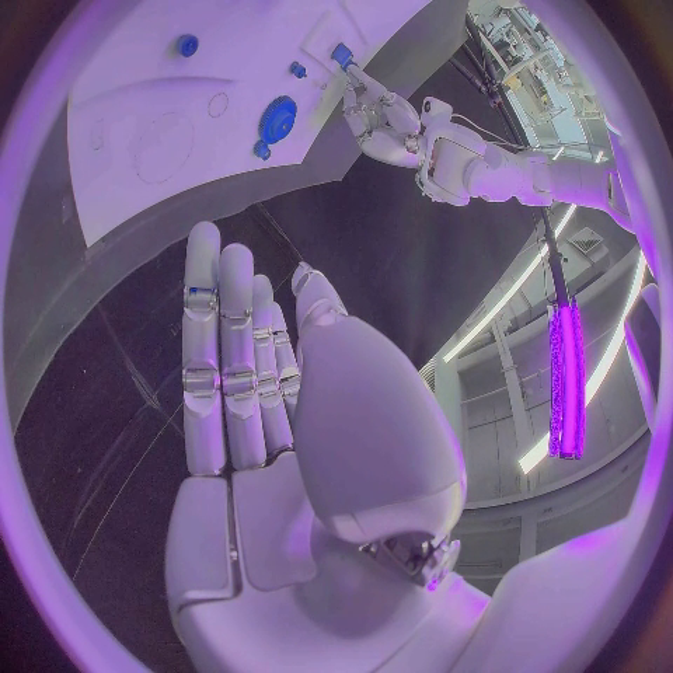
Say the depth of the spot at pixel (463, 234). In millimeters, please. 862 millimeters
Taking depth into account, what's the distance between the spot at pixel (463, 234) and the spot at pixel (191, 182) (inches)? 47.5 inches
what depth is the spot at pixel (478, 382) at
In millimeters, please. 2167 millimeters
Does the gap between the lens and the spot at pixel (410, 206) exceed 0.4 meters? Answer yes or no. yes
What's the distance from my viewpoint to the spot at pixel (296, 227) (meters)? 0.944 meters
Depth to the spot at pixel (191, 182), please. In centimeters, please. 16.1 centimeters
